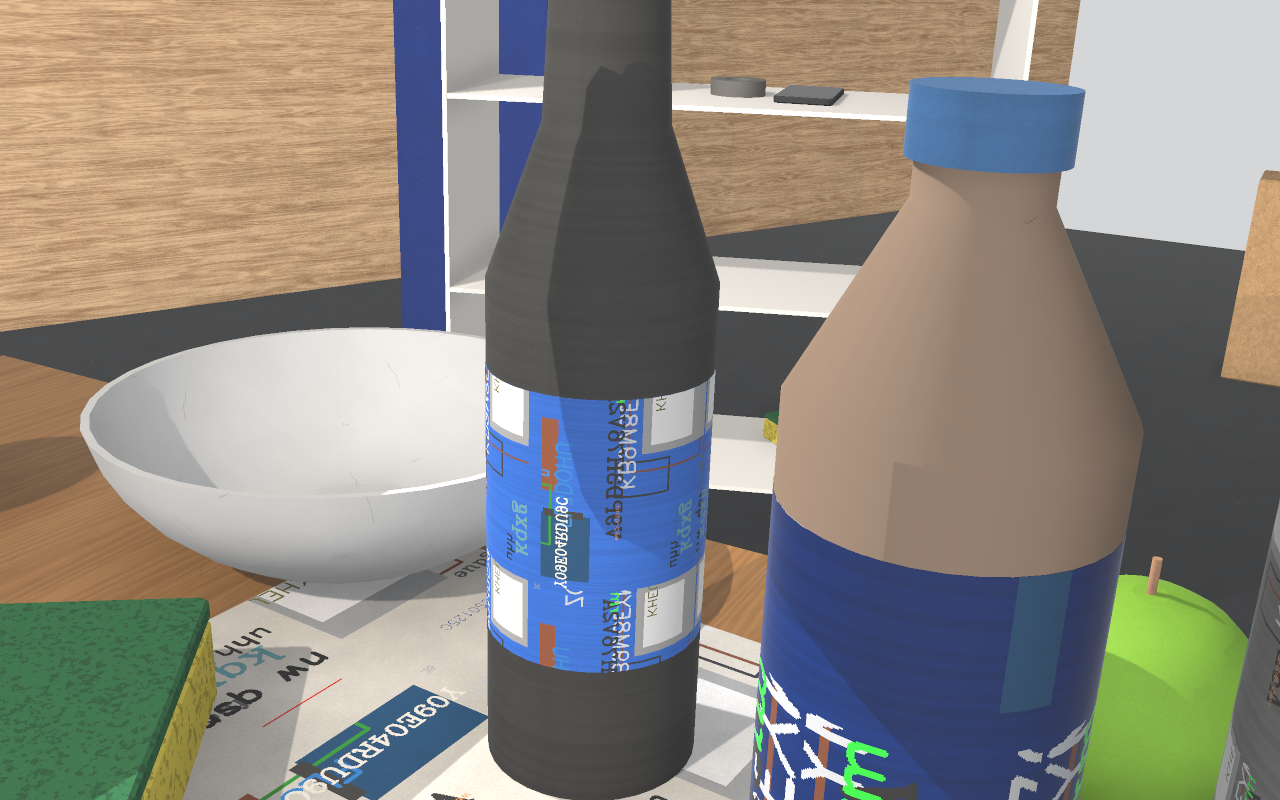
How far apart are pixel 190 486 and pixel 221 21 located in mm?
2904

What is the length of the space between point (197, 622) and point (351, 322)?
2788 mm

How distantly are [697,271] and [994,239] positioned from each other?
10.2 cm

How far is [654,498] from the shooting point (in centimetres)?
31.7

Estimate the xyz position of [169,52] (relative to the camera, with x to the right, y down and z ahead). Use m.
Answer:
(-1.097, -0.811, 2.959)

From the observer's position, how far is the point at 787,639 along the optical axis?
245 millimetres

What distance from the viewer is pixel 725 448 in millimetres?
1727

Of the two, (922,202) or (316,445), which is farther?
(316,445)

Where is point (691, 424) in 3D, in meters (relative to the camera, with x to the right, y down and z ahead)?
(0.013, 0.006, 0.319)

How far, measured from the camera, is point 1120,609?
1.083 feet

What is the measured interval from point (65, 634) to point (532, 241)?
6.89 inches

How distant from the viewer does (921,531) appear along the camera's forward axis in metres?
0.218

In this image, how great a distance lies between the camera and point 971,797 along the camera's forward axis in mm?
234

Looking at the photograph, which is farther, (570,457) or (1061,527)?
(570,457)

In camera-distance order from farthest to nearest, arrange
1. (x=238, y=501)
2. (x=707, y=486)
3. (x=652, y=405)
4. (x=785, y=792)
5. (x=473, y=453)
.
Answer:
(x=473, y=453), (x=238, y=501), (x=707, y=486), (x=652, y=405), (x=785, y=792)

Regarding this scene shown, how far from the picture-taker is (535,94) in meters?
1.510

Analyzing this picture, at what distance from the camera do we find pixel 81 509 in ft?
1.657

